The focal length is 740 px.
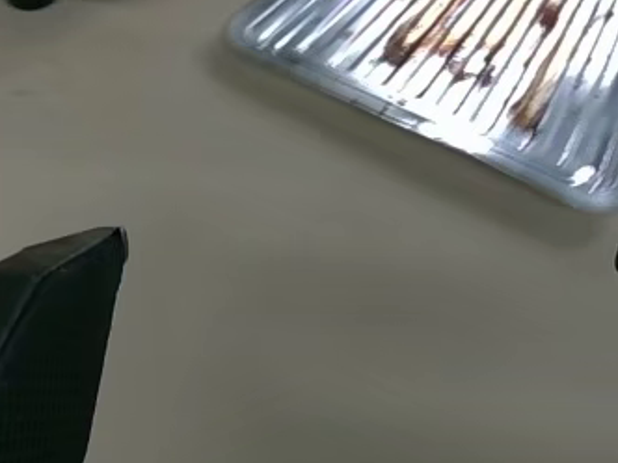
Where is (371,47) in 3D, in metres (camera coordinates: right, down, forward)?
(0.024, -0.071, 0.279)

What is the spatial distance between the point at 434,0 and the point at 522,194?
113 millimetres

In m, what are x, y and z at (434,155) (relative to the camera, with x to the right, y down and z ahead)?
(0.042, -0.026, 0.245)

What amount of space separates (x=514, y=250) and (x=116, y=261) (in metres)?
0.150

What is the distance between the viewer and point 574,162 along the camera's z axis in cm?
25.1

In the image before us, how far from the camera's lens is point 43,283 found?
0.074 m

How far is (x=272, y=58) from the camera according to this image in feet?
0.864

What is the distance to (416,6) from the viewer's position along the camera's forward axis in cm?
30.4

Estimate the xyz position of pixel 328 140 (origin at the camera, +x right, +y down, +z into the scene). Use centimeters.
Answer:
(0.7, -3.0, 24.2)

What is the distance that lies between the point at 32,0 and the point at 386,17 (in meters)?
0.135

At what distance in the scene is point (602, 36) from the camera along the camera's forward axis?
0.307m

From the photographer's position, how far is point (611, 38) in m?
0.307

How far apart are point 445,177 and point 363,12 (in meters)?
0.093

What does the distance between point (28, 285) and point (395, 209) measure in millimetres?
163

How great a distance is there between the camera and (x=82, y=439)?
8.1 cm

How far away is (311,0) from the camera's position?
29.0 cm

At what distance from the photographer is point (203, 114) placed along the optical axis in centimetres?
24.2

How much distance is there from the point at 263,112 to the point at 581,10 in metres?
0.165
